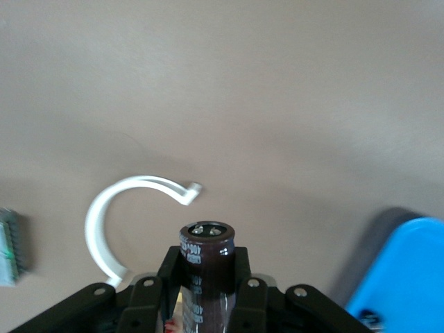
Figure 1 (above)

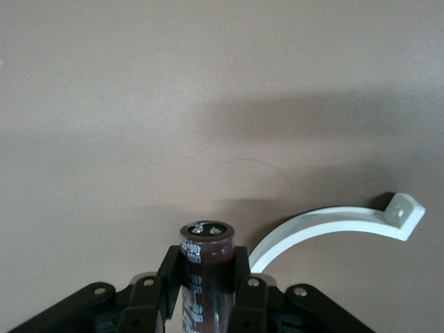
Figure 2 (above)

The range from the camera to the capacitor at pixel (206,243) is 13.1cm.
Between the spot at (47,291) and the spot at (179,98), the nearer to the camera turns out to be the spot at (179,98).
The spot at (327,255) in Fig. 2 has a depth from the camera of 20.9cm.
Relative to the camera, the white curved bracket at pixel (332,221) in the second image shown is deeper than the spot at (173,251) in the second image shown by 2.8cm.
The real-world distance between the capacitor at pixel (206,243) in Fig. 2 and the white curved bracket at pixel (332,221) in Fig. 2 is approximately 9.6cm.
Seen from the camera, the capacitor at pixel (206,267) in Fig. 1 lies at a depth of 13.3cm.
